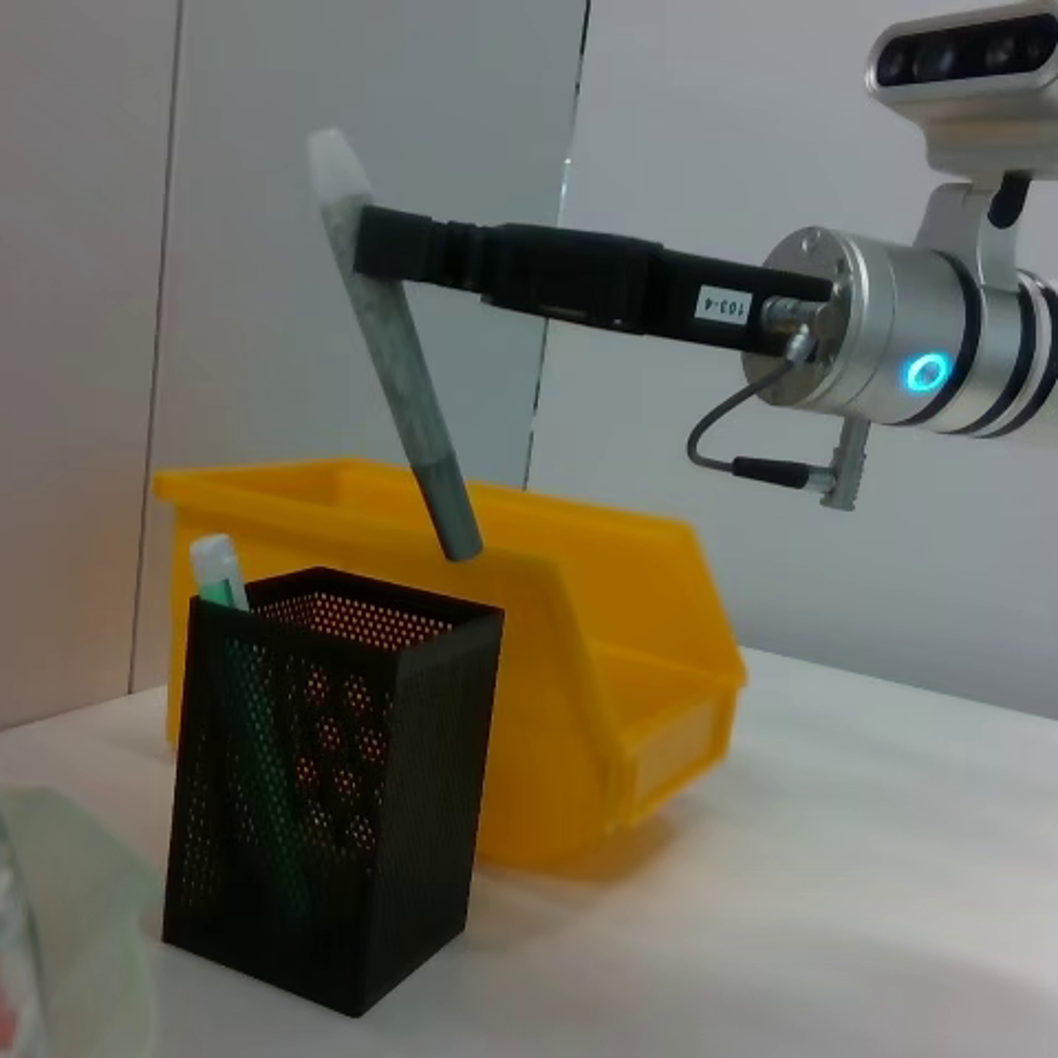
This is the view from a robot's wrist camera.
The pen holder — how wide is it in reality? 9.6 centimeters
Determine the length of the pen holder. 13.5 centimeters
